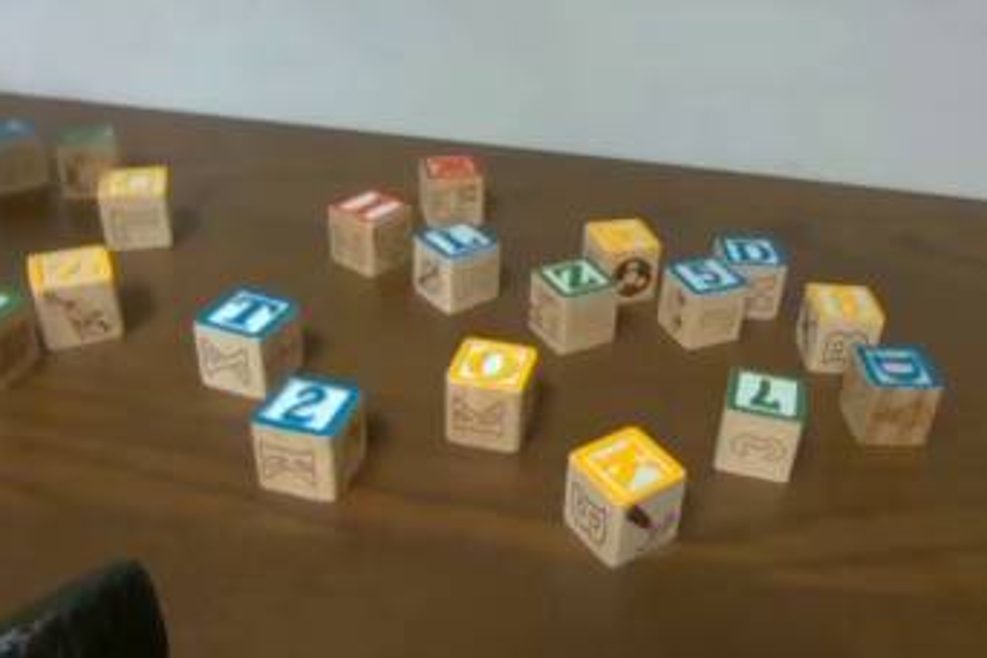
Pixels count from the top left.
Making a two-panel strip of the wooden cube near (624, 480) and the big red-framed cube near (367, 220) arranged as they are in the photo, which panel goes on the left, the big red-framed cube near (367, 220) or the wooden cube near (624, 480)?
the big red-framed cube
Setting something down next to the big red-framed cube near (367, 220) but not between the big red-framed cube near (367, 220) and the wooden cube near (624, 480), which side of the big red-framed cube near (367, 220) should it go, right or left?
left
